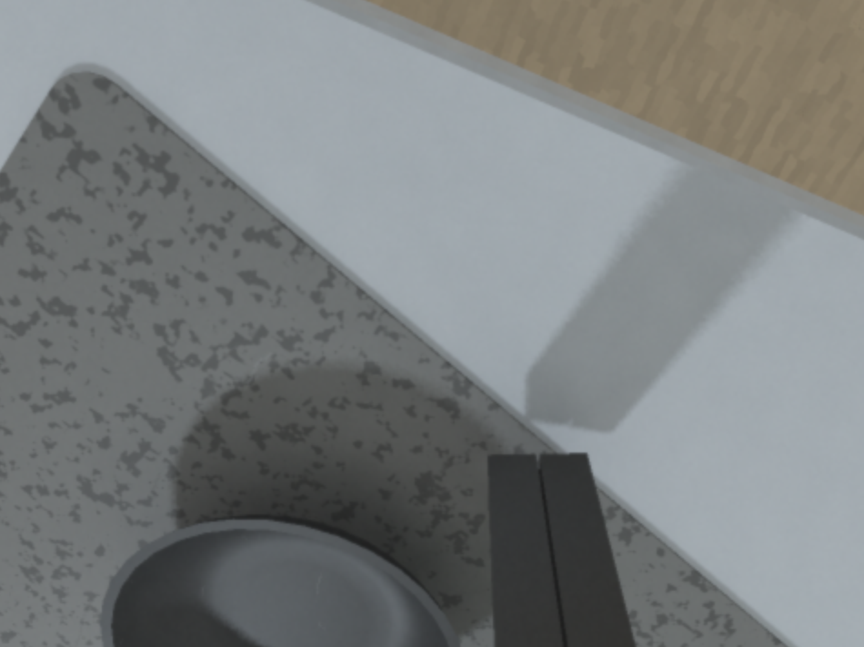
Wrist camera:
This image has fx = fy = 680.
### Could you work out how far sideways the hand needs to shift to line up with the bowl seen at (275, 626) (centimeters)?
7.4 cm left

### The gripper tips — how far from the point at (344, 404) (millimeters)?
51 mm

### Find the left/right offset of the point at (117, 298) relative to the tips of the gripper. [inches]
4.0 in left

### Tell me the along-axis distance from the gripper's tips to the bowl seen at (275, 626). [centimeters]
0.9 cm

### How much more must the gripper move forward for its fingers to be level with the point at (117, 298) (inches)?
0.7 in

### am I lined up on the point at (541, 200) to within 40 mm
no

